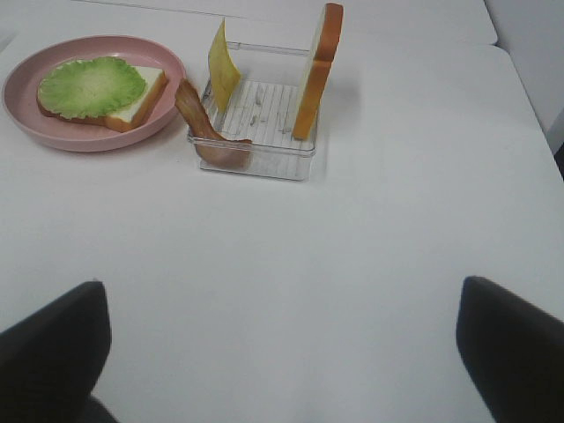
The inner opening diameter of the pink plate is 7.6 in.
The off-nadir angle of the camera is 39°.
